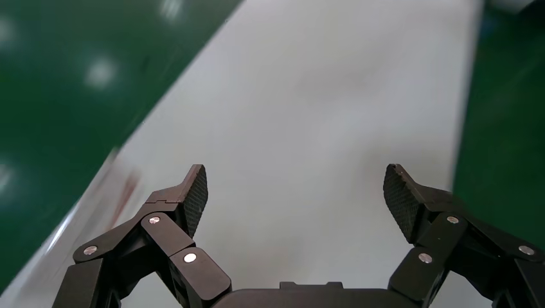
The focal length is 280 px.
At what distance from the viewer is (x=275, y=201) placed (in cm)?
47.8

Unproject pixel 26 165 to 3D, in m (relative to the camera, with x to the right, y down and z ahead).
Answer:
(-0.393, 0.013, 0.441)

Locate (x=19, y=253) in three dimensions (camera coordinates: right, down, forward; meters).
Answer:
(-0.362, 0.137, 0.396)

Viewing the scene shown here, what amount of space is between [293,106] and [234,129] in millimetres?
126

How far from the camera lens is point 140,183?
0.453 m

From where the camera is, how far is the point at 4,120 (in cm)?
46.1

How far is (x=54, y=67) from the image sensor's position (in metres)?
0.512

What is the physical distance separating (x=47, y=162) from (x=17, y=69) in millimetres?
199

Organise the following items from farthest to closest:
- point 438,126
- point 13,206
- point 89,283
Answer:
point 438,126, point 13,206, point 89,283

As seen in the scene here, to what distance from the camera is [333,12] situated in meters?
0.658

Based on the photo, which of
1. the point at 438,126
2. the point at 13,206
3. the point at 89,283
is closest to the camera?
the point at 89,283

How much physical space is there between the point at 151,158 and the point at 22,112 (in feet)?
0.768

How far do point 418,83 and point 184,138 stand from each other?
1.648 ft

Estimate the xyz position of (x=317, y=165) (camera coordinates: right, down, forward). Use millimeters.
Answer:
(81, 14, 512)

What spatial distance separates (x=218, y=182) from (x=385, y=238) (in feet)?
0.983

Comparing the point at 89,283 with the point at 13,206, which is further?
the point at 13,206

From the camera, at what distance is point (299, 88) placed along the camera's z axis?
1.857 feet

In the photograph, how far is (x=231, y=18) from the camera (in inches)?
24.10

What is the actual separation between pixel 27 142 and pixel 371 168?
1.943 ft

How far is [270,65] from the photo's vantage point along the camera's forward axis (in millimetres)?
578

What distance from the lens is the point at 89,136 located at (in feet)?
1.551

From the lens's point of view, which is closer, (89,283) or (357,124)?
(89,283)
